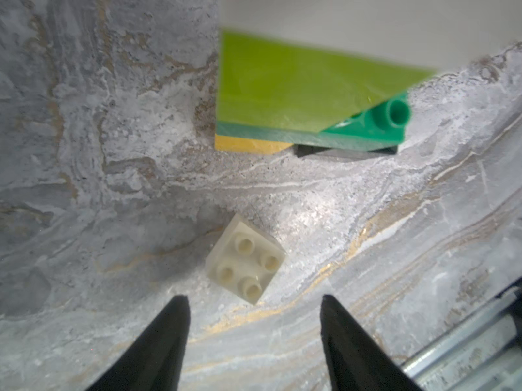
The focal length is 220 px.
(1) Need to align with the white lego brick at <245, 258>: what's my horizontal and vertical correction in m?
Solution: Shift it 0.005 m to the left and 0.007 m up.
(2) How far ahead of your fingertips is the white lego brick at <245, 258>, counting only the way the gripper faces in m?
Solution: Estimated 0.022 m.
